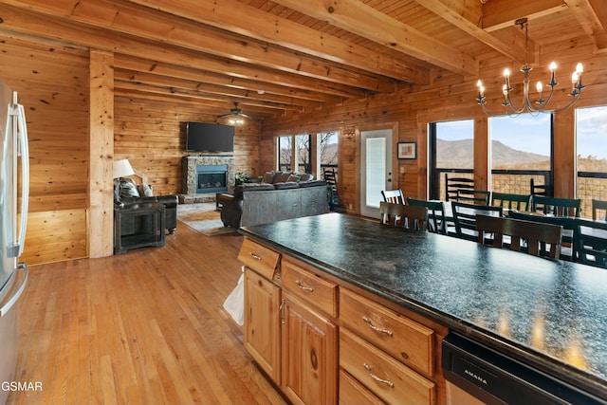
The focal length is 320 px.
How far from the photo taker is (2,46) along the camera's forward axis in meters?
3.85

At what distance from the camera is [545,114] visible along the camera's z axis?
4.70m

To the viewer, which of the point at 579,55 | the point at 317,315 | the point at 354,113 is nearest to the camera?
the point at 317,315

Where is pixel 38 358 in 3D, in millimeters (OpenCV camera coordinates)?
(-1762, 1034, 2141)

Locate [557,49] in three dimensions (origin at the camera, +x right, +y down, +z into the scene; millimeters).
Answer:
(3524, -2121, 4473)

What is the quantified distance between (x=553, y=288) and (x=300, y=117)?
8.84 m

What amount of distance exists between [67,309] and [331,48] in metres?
4.19

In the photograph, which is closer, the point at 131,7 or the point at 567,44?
the point at 131,7

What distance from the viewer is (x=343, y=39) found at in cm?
449

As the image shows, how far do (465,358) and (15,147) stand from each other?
2.26 metres

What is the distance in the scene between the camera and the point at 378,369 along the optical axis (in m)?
1.14

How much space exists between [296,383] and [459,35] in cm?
482

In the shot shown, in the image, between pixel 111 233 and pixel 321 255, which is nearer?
pixel 321 255

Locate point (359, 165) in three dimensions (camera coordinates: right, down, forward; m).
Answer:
(1.33, -0.87, 7.60)

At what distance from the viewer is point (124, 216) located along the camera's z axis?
4.65 m

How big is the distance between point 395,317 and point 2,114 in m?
1.98

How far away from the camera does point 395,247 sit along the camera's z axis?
1688 mm

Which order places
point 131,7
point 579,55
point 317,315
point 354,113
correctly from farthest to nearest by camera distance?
point 354,113 → point 579,55 → point 131,7 → point 317,315

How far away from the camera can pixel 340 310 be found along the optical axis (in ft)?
4.34

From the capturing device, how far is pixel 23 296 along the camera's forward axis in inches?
122

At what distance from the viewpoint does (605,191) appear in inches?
169

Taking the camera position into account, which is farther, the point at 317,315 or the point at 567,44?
the point at 567,44

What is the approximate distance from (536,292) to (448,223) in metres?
2.85
